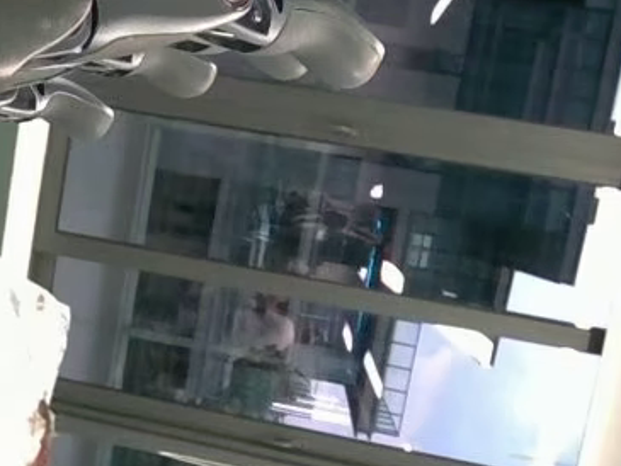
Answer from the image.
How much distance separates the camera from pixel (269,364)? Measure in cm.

233 centimeters

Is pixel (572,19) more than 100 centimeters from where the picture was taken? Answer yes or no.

yes

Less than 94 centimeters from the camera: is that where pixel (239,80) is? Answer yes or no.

no

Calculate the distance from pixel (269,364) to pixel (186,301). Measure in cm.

33 centimeters

